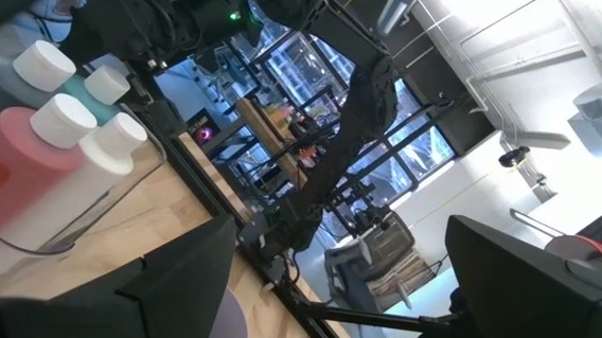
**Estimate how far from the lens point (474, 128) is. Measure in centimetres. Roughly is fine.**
477

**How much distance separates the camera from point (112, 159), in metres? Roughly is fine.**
0.26

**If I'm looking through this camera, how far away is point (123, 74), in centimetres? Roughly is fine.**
34

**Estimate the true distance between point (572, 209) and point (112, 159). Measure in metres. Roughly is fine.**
4.69

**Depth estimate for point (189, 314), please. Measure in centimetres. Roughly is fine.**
8

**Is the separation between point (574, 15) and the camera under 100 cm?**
No

